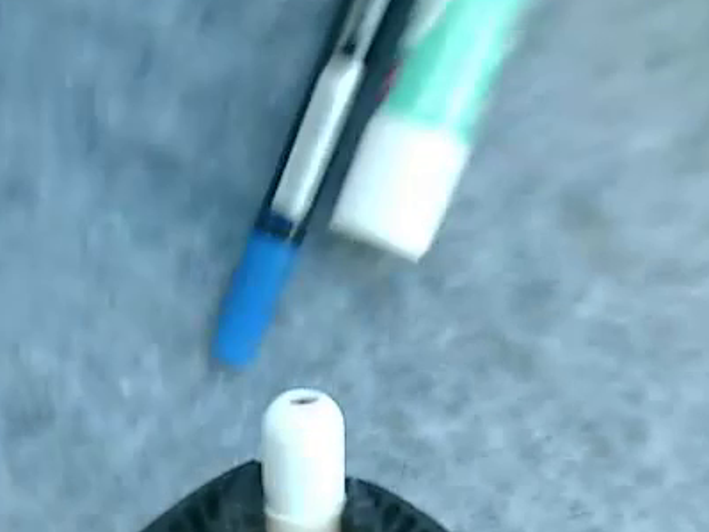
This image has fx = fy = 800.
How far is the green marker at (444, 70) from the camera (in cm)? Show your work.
Physical size: about 1.8 cm
Endpoints: (404, 54), (489, 89)
Size in pixels = sqrt((489 - 404)^2 + (89 - 54)^2) = 92 px
Distance from the camera = focal length * physical size / size in pixels = 800 * 1.8 / 92 = 15.7 cm
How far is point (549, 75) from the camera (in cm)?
16.7
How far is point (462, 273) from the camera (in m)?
0.171
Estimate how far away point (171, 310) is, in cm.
16.7
